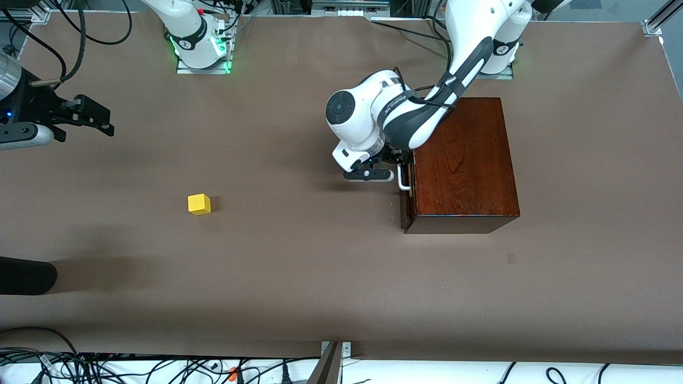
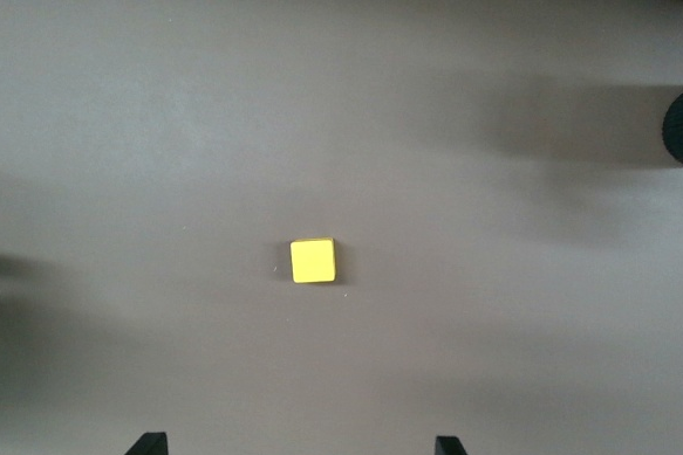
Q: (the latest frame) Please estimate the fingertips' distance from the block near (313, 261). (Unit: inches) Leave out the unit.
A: 15.4
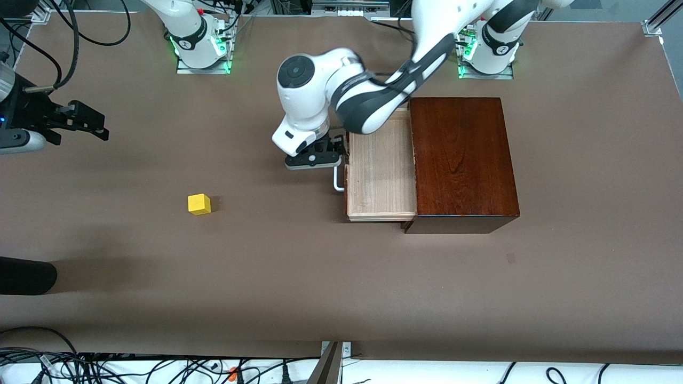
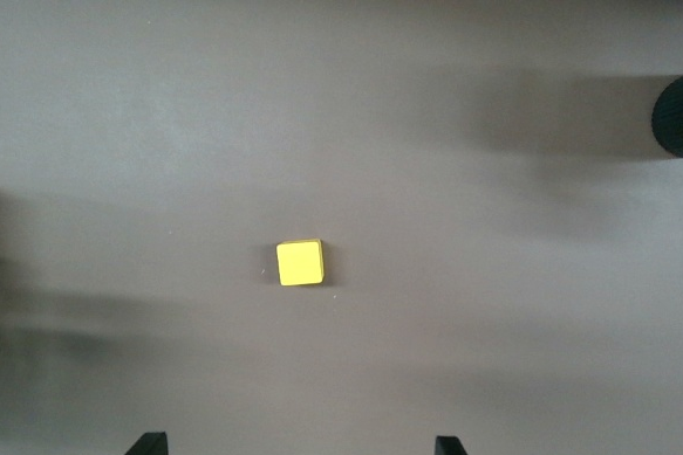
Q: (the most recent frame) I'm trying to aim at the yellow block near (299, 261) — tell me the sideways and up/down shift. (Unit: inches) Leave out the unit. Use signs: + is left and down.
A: [1.1, -1.6]
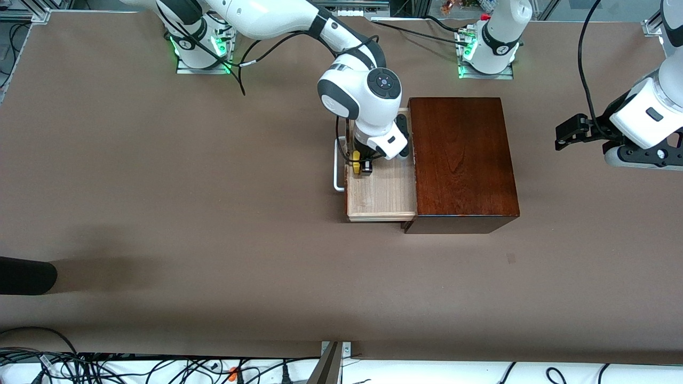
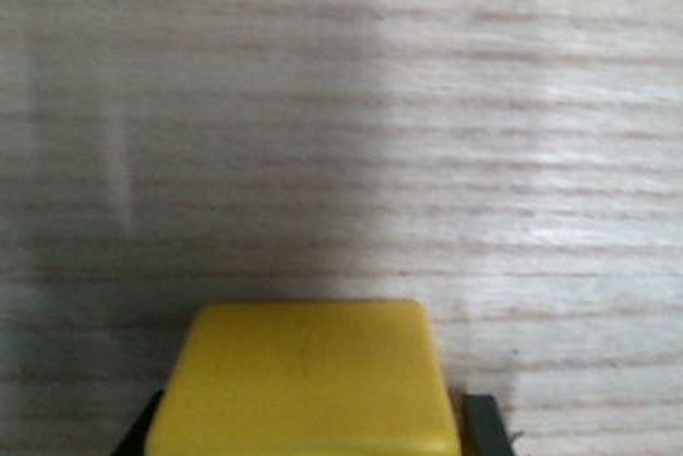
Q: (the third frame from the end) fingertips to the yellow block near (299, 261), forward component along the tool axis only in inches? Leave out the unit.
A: 15.0
